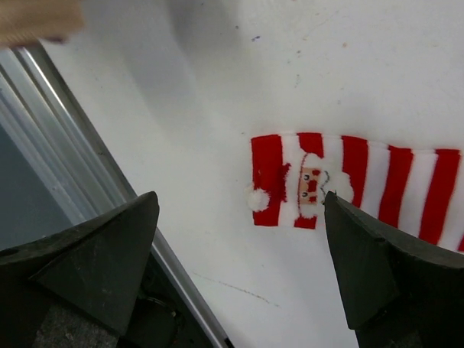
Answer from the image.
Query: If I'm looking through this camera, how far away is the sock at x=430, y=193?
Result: 0.220 metres.
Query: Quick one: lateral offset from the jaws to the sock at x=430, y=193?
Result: 0.138 metres right.
